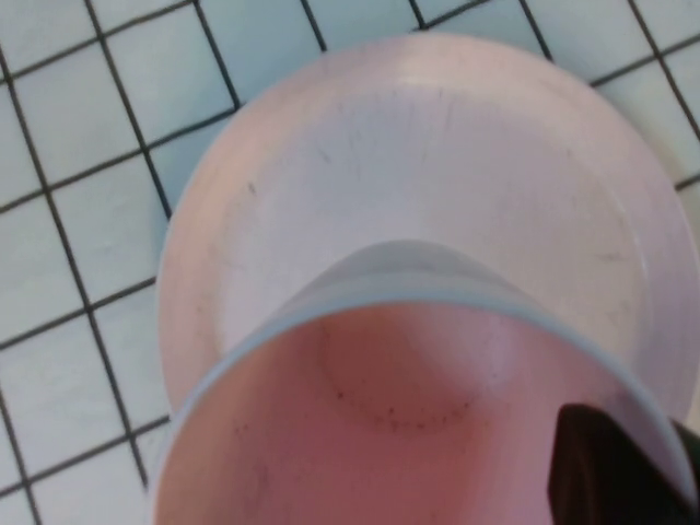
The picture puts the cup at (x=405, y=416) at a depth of 0.219 m.
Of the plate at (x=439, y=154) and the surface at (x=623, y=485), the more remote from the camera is the plate at (x=439, y=154).
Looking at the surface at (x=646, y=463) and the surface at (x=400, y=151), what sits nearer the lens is the surface at (x=646, y=463).
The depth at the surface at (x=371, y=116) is 0.255 m.
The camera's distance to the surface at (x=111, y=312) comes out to 0.255 m.
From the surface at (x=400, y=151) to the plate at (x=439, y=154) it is 0.015 m.
